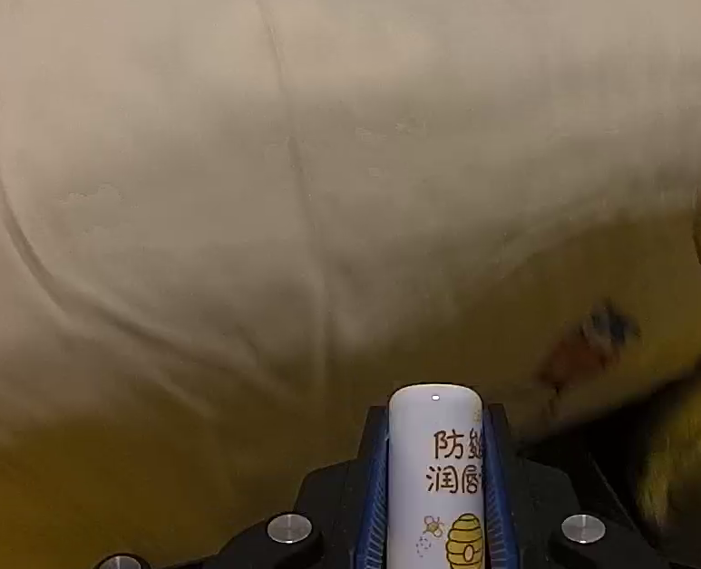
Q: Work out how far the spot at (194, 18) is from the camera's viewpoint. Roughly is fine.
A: It's 19 centimeters away.
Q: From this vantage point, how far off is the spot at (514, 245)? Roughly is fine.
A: Depth: 18 centimeters.
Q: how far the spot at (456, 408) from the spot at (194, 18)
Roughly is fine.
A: I get 17 centimeters.
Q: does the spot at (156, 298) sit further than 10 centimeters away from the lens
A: Yes
